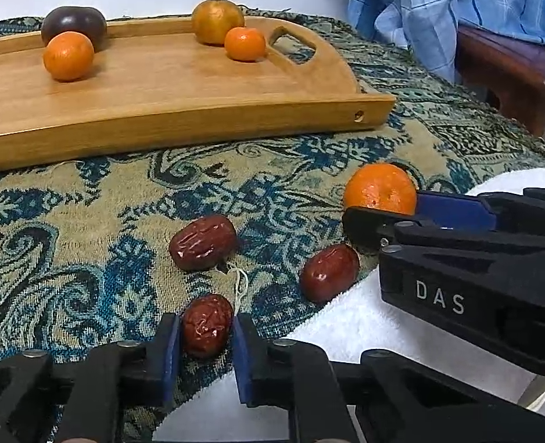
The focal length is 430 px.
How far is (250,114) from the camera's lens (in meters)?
0.26

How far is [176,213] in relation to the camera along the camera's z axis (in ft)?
0.71

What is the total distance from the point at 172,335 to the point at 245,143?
17.8 cm

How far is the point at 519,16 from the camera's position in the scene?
32.88 inches

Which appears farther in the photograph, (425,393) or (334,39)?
(334,39)

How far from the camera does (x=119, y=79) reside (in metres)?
0.32

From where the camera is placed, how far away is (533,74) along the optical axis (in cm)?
55.0

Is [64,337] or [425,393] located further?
[64,337]

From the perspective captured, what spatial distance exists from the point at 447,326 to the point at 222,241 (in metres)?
0.10

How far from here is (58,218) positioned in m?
0.20

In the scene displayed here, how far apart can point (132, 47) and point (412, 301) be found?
37.2cm

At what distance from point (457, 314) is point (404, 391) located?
0.04 m

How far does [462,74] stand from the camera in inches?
27.33

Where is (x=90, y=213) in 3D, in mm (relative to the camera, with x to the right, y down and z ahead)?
(-92, -4, 206)

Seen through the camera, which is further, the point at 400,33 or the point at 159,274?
the point at 400,33

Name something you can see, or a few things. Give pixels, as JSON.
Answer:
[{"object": "wooden tray", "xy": [118, 109]}]

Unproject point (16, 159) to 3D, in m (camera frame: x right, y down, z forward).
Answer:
(-0.146, -0.036, 0.217)

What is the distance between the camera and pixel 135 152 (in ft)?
0.82
